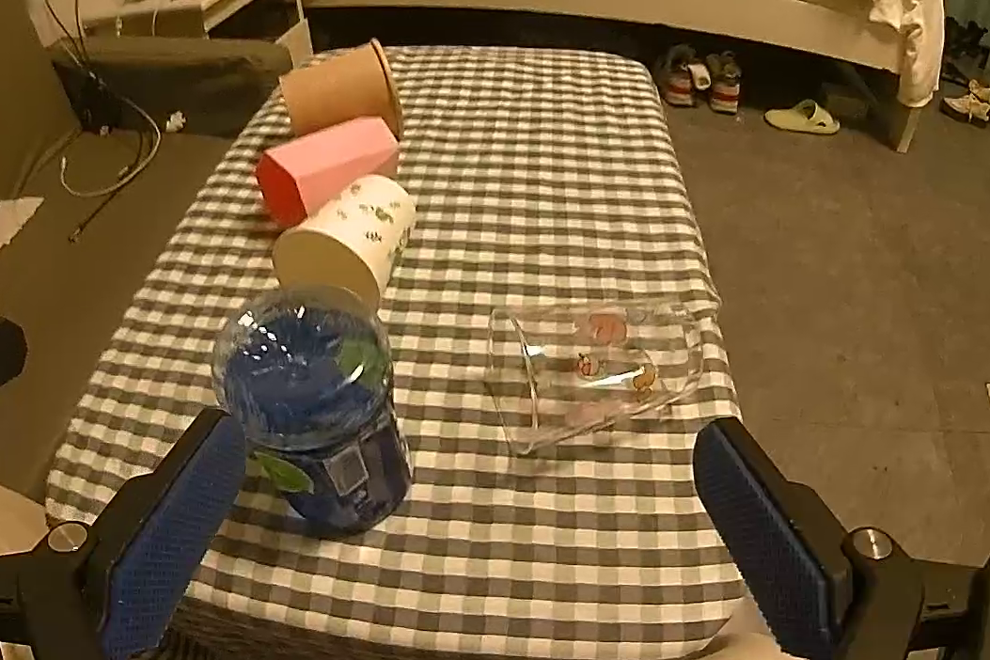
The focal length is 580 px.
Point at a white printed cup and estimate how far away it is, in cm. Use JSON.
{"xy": [349, 245], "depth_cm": 30.6}
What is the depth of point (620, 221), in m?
0.406
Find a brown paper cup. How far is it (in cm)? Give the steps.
Location: (328, 92)
Opposite edges: (289, 117), (394, 86)
Span in pixels = √((394 − 289)² + (117 − 86)²) = 109 px
Real span ≈ 8.5 cm
Distance = focal length × real span / span in pixels = 580 × 8.5 / 109 = 45.2 cm
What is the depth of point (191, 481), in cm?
8.3
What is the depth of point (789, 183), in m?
1.267
